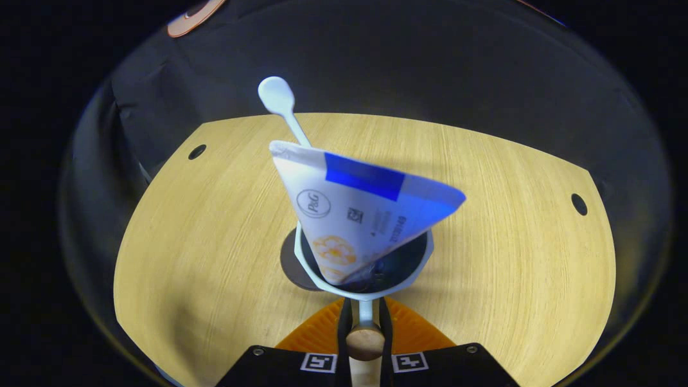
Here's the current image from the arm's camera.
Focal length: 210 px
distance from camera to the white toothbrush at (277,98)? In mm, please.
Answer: Maybe 94 millimetres.
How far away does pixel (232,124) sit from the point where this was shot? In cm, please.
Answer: Around 45.5 centimetres.
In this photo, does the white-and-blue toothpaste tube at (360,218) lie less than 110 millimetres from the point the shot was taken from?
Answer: Yes.
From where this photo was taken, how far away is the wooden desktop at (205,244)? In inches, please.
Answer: It's 10.0 inches away.
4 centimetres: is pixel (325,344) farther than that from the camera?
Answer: Yes.
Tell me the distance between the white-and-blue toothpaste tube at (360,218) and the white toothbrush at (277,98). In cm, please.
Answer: About 8.4 centimetres.
